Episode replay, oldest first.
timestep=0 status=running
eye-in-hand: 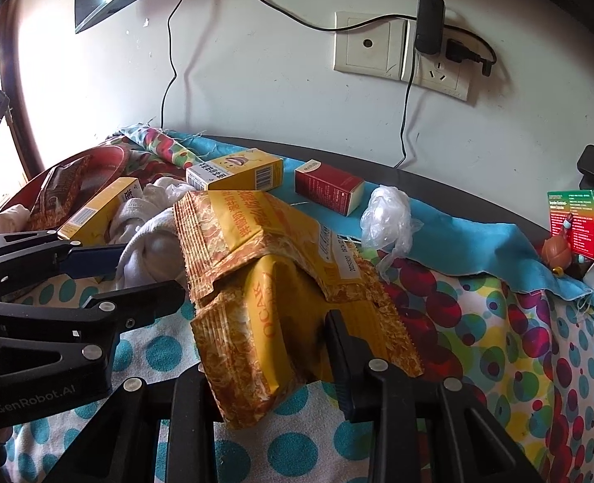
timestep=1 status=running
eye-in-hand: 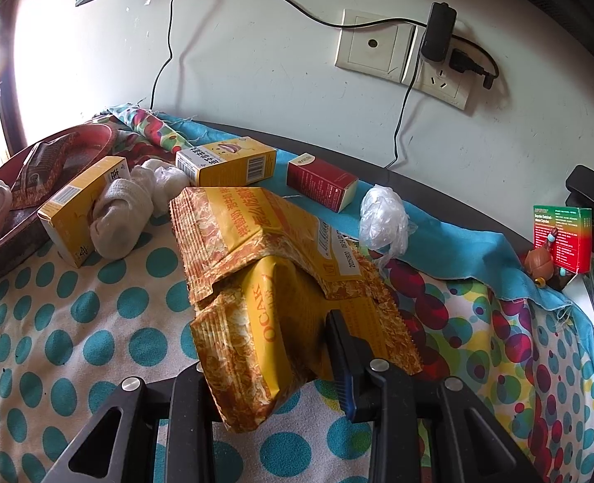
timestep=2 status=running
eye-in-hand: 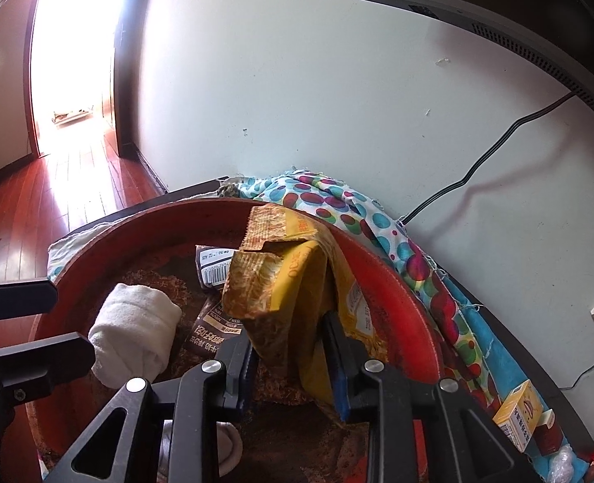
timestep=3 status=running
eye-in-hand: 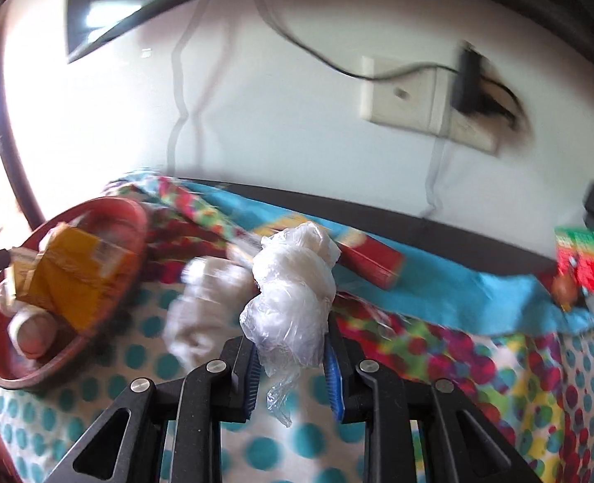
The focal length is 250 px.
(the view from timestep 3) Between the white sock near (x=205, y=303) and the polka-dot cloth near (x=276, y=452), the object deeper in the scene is the white sock.
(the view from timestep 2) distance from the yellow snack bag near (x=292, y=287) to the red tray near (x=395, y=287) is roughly 172 mm
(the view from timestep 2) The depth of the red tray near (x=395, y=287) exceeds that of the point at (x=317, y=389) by 129 mm.
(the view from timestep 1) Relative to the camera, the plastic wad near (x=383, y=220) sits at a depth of 171 mm.
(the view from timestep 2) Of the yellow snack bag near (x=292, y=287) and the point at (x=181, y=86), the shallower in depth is the yellow snack bag near (x=292, y=287).
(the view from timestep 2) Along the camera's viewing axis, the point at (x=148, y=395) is 58 mm out.
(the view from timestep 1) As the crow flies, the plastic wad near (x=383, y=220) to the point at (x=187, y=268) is 131 mm.
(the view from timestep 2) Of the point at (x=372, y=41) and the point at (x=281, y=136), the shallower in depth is the point at (x=372, y=41).
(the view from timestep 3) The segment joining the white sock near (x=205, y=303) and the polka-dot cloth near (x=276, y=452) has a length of 114 mm.
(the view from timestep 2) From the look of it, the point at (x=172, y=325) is 157 mm from the camera.
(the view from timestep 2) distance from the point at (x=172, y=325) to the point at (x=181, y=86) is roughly 887 mm
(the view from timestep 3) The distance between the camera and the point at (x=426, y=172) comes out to 291 mm.
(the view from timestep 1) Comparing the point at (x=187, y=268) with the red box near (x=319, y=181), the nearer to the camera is the point at (x=187, y=268).
